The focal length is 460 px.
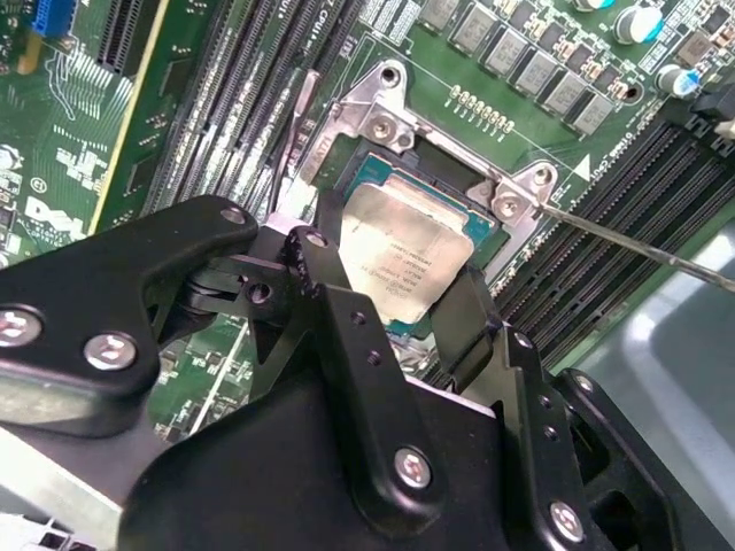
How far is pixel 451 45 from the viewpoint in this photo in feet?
0.411

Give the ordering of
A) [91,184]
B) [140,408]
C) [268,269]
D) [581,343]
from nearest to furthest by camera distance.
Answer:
[140,408], [268,269], [91,184], [581,343]

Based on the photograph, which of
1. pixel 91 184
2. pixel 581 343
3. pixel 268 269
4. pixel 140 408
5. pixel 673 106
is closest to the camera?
pixel 140 408

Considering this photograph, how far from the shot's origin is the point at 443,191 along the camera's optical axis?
0.467 feet

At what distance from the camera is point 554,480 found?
0.250 feet

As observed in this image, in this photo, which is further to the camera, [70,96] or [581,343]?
[581,343]

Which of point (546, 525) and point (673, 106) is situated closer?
point (546, 525)

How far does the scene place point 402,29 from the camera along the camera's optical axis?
0.124m

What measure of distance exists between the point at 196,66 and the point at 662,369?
6.84 inches

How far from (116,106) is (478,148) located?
0.111 metres

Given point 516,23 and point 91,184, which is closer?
point 516,23

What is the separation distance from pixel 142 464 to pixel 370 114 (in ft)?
0.346

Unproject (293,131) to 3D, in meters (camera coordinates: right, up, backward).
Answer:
(-0.022, 0.043, -0.138)

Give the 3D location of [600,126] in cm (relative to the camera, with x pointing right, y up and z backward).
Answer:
(7.0, 4.3, -13.5)

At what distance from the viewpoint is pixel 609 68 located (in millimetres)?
126

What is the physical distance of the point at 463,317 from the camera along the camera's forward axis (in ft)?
0.468

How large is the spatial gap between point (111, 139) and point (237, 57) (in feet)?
0.162

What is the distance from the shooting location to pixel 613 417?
10.7cm

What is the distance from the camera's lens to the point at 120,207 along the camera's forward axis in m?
0.129

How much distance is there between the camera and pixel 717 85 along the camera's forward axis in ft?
0.397

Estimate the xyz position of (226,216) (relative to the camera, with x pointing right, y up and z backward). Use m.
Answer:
(-0.032, 0.013, -0.106)

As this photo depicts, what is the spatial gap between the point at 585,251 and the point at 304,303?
10.2 centimetres

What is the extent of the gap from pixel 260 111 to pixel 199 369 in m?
0.110
